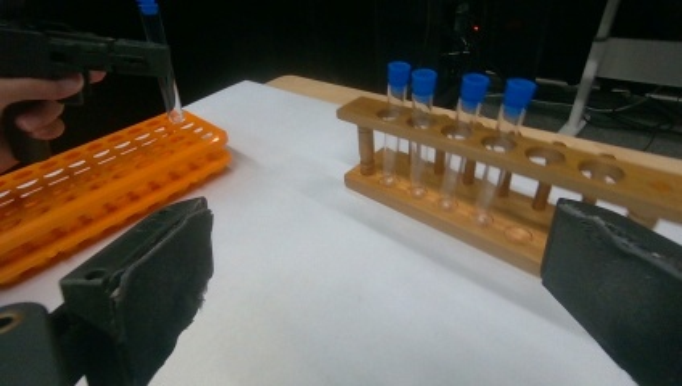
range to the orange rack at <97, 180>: 328 millimetres
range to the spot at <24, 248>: 296 millimetres
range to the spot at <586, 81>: 1395 millimetres
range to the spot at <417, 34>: 1484 millimetres
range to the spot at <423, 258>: 273 millimetres
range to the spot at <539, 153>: 229 millimetres
